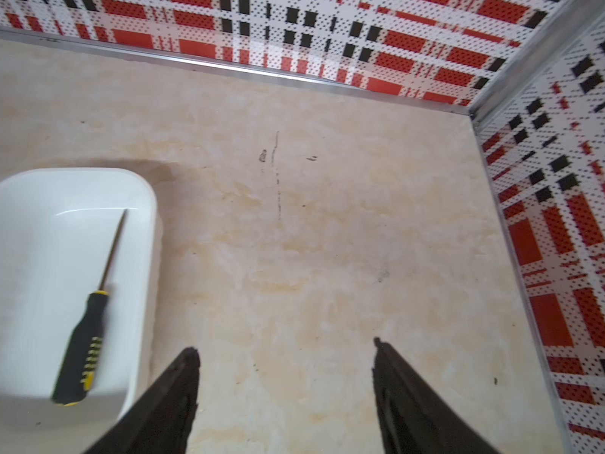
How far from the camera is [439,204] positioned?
400 millimetres

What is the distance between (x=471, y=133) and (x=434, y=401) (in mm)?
514

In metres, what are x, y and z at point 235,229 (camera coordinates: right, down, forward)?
(-0.089, 0.002, 0.329)

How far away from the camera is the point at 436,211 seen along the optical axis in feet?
1.294

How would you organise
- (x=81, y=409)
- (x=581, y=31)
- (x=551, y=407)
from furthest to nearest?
(x=581, y=31), (x=551, y=407), (x=81, y=409)

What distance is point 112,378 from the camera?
25.0 centimetres

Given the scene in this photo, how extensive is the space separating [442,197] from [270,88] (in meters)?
0.324

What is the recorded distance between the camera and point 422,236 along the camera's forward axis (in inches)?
14.74

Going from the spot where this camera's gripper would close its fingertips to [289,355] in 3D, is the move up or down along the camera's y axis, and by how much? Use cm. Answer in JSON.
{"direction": "down", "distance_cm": 8.6}

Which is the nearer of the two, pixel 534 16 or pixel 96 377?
pixel 96 377

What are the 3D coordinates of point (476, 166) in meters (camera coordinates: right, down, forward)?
(0.285, -0.095, 0.442)

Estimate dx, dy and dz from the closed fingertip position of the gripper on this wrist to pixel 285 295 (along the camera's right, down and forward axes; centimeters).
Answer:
(-1.4, 2.9, 21.7)

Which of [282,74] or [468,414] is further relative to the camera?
[282,74]

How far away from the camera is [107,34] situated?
41.9 centimetres

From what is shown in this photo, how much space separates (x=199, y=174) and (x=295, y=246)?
6.52 inches

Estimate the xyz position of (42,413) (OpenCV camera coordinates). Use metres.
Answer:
(-0.248, 0.166, 0.227)

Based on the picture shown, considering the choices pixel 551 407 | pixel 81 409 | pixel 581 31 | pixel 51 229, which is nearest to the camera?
pixel 81 409

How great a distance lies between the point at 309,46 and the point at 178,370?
1.666 ft

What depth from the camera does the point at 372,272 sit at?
34.2cm

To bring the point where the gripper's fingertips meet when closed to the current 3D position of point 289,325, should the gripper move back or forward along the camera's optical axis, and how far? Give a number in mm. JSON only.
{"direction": "forward", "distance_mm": 205}

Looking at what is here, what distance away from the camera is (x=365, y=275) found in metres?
0.339

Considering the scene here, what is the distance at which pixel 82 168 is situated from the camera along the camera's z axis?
25.4 centimetres

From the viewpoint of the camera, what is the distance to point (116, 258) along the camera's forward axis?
28.9cm

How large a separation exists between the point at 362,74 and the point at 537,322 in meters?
0.466

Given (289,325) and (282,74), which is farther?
(282,74)

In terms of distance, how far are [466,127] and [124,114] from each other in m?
0.570

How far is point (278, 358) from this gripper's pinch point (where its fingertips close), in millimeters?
211
